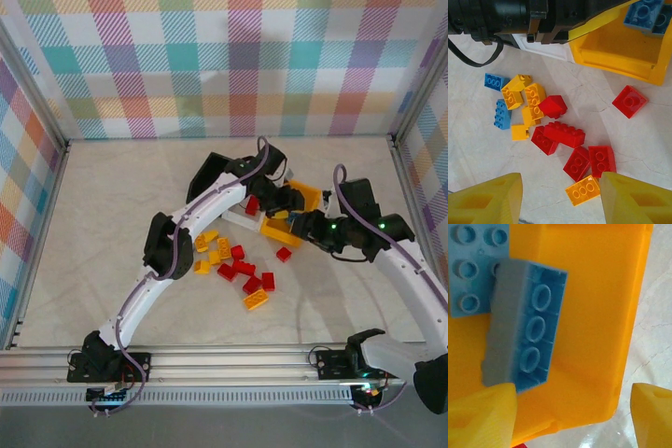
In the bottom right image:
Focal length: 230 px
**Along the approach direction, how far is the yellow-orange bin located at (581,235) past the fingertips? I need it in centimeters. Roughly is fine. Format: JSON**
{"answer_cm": 7}

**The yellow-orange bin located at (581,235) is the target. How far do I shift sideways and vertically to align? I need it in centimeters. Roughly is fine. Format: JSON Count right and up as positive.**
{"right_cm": 1, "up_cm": 5}

